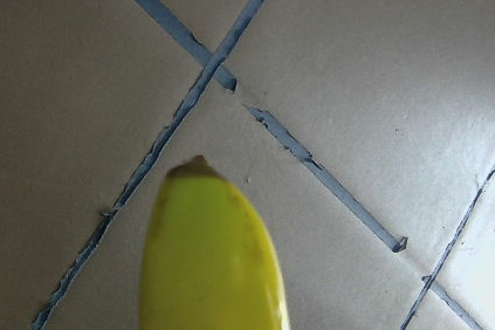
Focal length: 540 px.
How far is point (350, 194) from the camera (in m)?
0.455
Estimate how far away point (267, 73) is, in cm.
36.6
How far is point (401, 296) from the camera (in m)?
0.550
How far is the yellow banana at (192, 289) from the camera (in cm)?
12.5
